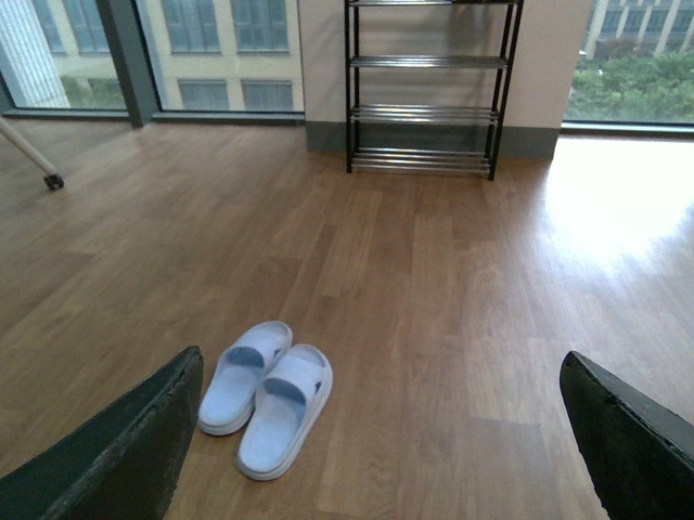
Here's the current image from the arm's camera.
Prompt: How far is point [206, 488] to point [127, 346] (centimeters)?
Response: 35.6 cm

Prompt: How far is point [274, 166] from where the picture was taken (centimeters)?
Response: 163.7 cm

Prompt: Report the depth value at point [493, 343]. Report lengths in centimeters.
Response: 82.8 cm

Prompt: How far away does point [330, 177] sit from the point where this was shot (centimeters)?
Response: 154.0 cm

Prompt: Which is more close to camera, point [61, 470] or point [385, 393]?
Response: point [61, 470]

Prompt: How far from the camera would you say point [206, 488] is (centimeters)?
Response: 60.2 cm

